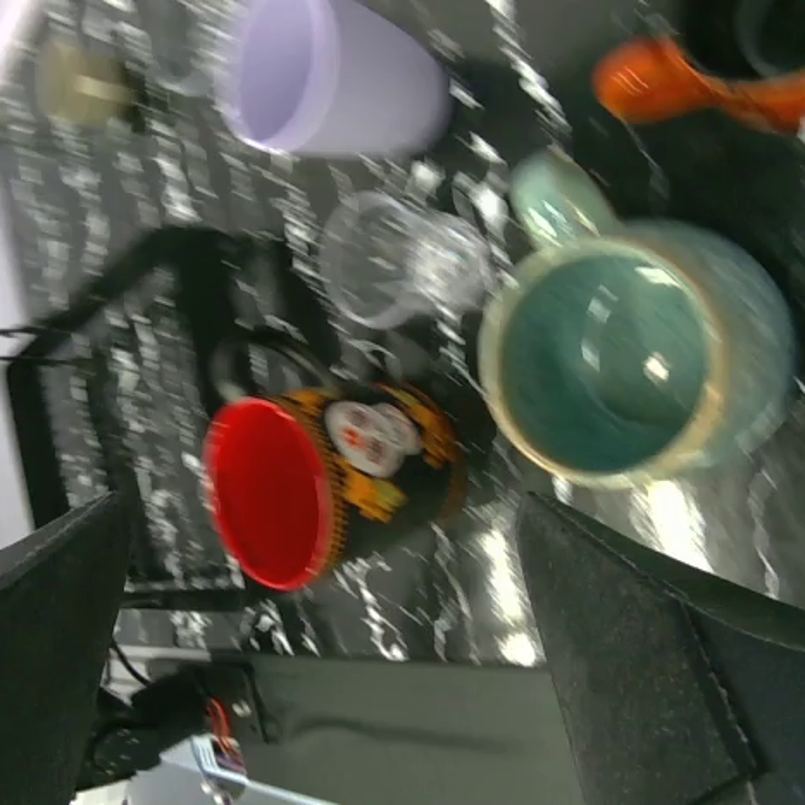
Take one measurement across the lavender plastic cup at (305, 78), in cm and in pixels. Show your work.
Actual span ≈ 12.3 cm
Endpoints: (218, 78), (447, 78)
Apparent span = 447 − 218 = 229 px
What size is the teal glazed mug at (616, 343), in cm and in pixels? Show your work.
Actual span ≈ 11.2 cm
Endpoints: (509, 286), (774, 428)
Apparent span = √((774 − 509)² + (428 − 286)²) = 301 px
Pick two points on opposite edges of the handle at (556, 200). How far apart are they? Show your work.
Actual span ≈ 3.2 cm
Endpoints: (520, 221), (591, 182)
Apparent span = √((591 − 520)² + (221 − 182)²) = 81 px
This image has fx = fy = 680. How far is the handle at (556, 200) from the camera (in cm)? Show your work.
Depth = focal length × actual span ÷ apparent span = 680 × 3.2 ÷ 81 = 26.9 cm
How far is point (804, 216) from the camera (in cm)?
26.5
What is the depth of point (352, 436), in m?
0.347
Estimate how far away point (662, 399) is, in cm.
31.3
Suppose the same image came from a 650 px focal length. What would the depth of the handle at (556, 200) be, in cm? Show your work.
Depth = focal length × actual span ÷ apparent span = 650 × 3.2 ÷ 81 = 25.7 cm
